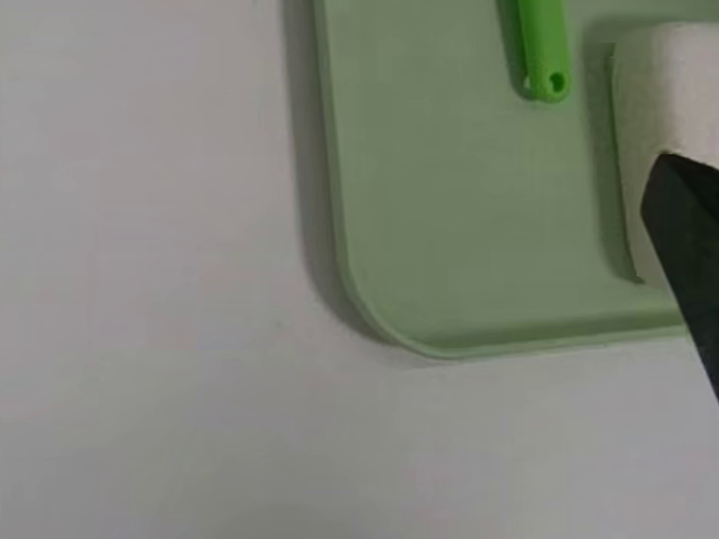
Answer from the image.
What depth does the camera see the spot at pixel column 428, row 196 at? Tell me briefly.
Depth: 31.7 centimeters.
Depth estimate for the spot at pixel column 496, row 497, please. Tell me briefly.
I'd estimate 32.5 centimeters.
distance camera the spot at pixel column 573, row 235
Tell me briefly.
I'd say 34.0 centimeters.
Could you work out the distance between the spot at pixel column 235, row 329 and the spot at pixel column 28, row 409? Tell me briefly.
That's roughly 6.4 centimeters.
